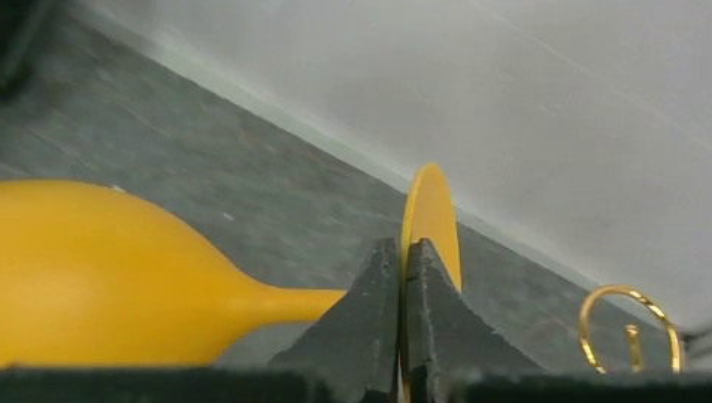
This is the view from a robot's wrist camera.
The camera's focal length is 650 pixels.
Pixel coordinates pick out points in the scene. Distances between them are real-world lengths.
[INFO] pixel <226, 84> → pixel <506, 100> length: 29.8 centimeters
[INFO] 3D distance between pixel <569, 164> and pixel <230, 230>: 34.2 centimeters
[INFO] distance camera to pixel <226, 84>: 69.8 centimeters
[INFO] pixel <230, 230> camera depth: 62.1 centimeters
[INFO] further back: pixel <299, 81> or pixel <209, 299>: Pixel <299, 81>
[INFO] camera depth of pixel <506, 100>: 60.8 centimeters
